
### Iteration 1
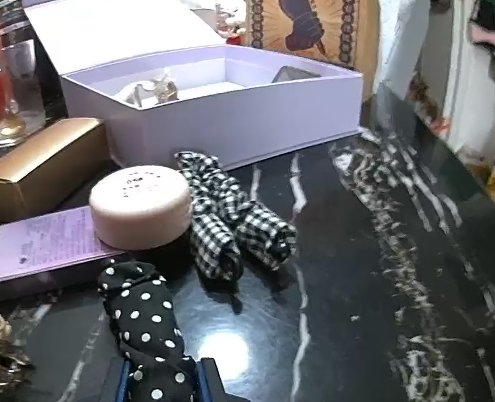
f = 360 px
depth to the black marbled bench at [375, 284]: 16.7 cm
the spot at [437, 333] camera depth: 14.2 cm
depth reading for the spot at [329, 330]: 14.2 cm

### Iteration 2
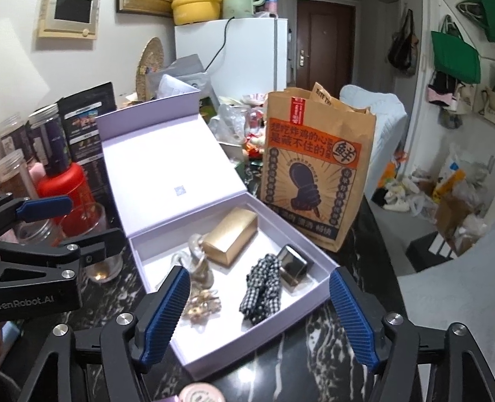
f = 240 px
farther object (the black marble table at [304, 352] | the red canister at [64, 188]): the red canister
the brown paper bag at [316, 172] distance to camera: 33.5 cm
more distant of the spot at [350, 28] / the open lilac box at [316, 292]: the spot at [350, 28]
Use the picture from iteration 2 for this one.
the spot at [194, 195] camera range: 39.9 cm
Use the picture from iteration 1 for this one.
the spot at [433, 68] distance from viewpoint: 203.2 cm
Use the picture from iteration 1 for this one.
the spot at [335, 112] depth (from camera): 30.7 cm
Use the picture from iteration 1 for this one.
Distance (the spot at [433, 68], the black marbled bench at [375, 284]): 240.0 cm
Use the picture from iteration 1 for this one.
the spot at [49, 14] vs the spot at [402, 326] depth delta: 26.3 cm
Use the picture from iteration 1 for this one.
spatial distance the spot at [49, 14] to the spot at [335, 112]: 40.4 cm
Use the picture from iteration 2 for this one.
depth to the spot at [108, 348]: 5.9 cm
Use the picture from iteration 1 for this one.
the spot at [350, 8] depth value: 35.6 cm
